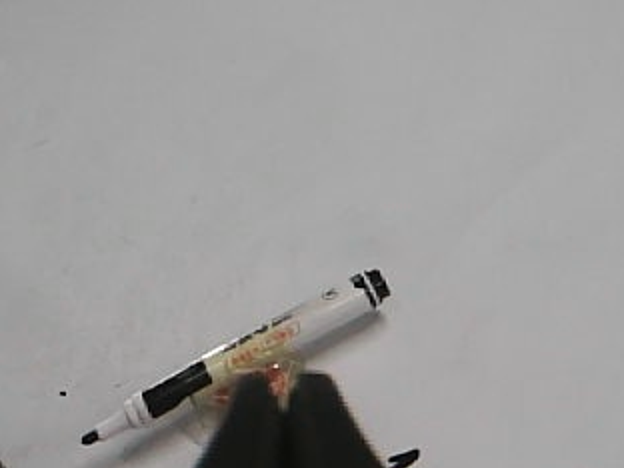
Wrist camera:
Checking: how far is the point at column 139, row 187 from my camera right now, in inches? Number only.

21.2

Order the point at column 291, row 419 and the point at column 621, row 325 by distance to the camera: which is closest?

point at column 291, row 419

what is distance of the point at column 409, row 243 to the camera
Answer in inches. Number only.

17.1

